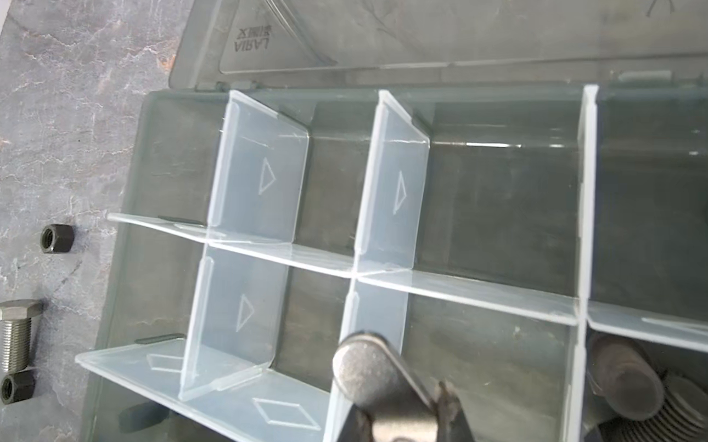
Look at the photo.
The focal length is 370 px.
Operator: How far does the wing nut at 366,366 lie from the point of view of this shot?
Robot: roughly 85 mm
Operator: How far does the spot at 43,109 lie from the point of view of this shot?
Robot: roughly 375 mm
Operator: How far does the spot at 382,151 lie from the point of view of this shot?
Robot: roughly 135 mm
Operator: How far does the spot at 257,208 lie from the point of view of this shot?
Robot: roughly 188 mm
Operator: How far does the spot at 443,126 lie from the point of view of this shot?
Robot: roughly 161 mm
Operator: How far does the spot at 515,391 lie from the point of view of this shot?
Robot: roughly 147 mm
